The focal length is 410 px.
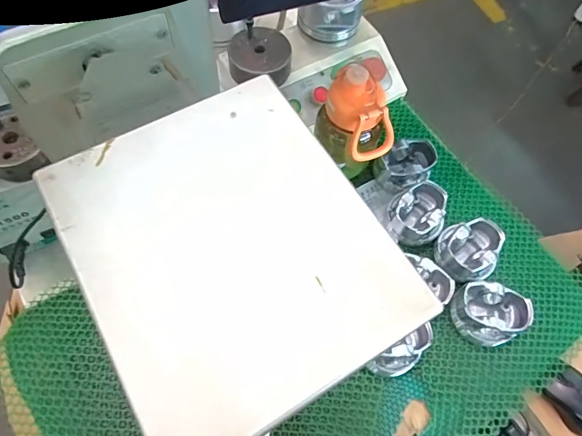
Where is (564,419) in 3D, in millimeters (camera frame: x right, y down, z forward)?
(359, 264, 544)

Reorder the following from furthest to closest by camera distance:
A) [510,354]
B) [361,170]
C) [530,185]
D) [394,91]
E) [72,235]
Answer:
[530,185] → [394,91] → [361,170] → [510,354] → [72,235]

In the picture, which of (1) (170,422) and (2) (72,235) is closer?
(1) (170,422)

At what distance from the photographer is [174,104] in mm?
173

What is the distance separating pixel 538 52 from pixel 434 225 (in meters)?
1.567

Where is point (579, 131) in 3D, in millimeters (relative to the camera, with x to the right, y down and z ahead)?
(1131, -340, 1624)

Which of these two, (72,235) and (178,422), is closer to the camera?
(178,422)

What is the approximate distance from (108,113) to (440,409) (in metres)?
0.487

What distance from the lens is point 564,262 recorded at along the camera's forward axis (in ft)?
4.665

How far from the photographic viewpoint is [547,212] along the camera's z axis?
1529 mm

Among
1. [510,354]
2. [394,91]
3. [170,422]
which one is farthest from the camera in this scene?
[394,91]

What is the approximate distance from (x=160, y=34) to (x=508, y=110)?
1.698 metres

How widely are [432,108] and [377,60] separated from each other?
1.151 meters

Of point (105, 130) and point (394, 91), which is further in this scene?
point (394, 91)

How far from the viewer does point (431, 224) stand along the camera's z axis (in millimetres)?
552

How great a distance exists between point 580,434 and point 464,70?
4.451 ft

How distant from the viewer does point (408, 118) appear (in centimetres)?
66.8

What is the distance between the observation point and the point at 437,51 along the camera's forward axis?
158.3 cm

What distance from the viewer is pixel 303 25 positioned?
2.115ft

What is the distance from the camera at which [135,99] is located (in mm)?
173

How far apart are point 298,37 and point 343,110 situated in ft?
0.792

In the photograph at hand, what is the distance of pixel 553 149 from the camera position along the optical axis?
1.648 m

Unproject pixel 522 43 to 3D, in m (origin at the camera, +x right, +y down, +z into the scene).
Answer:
(0.957, -0.721, 1.708)
